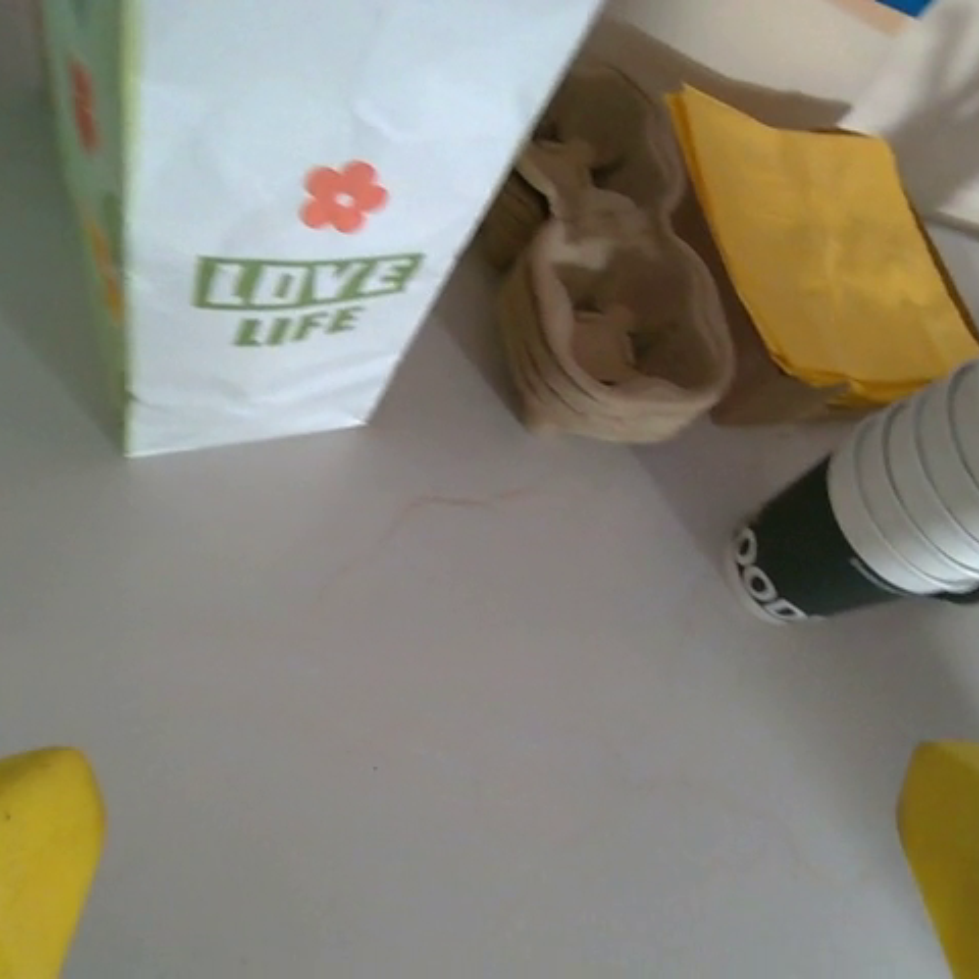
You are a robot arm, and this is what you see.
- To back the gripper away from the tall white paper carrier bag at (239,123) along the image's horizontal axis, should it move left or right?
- right
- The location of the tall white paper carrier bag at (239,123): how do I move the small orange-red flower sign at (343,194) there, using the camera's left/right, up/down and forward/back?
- 19 mm to the left; 5 mm up; 36 mm back
